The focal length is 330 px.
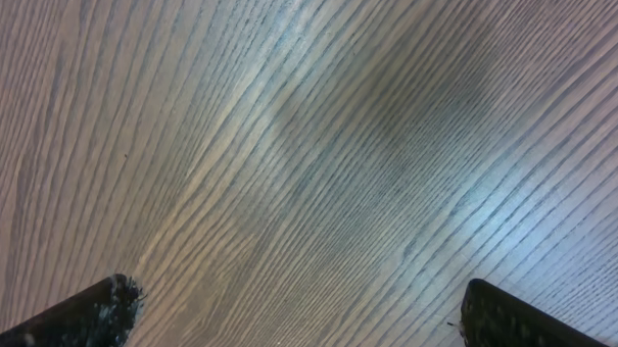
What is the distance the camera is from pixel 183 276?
28.5 cm

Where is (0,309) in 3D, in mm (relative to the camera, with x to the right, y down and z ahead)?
(-307, 136, 322)

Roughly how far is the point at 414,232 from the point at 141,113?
8.65 inches

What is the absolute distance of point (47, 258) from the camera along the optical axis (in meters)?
0.29

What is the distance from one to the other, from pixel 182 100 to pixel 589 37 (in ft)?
0.85

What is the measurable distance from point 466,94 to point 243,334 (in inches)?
10.54

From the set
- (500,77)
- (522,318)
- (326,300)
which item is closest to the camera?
(522,318)

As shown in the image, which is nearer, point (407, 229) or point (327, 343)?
point (407, 229)

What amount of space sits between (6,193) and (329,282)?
28.4 cm

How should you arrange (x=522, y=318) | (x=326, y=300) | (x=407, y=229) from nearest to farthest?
(x=522, y=318), (x=407, y=229), (x=326, y=300)

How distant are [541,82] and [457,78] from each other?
5.1cm

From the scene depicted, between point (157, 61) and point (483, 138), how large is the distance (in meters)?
0.23

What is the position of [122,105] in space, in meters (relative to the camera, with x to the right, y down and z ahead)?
(-0.137, -0.050, 0.240)

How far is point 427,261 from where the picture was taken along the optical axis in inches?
10.04

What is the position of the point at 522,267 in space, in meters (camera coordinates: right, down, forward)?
(0.160, 0.071, 0.248)

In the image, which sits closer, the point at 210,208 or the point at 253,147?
the point at 253,147

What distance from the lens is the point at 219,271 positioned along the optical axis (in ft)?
0.92

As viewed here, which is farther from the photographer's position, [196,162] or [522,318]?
[196,162]

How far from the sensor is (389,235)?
25.1cm

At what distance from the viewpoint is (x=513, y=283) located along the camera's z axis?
253mm

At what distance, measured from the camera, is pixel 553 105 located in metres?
0.21

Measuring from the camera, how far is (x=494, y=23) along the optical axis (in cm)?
19.9

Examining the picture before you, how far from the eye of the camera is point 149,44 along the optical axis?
224mm
